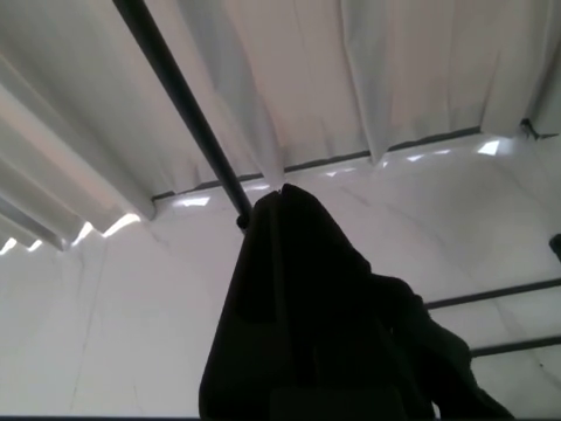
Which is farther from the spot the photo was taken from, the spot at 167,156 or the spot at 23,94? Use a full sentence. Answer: Between the spot at 23,94 and the spot at 167,156, the one that lies farther from the camera is the spot at 167,156.
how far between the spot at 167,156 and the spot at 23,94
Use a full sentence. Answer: The distance from the spot at 167,156 to the spot at 23,94 is 52 cm.
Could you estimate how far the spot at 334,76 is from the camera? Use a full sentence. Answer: The spot at 334,76 lies at roughly 122 cm from the camera.
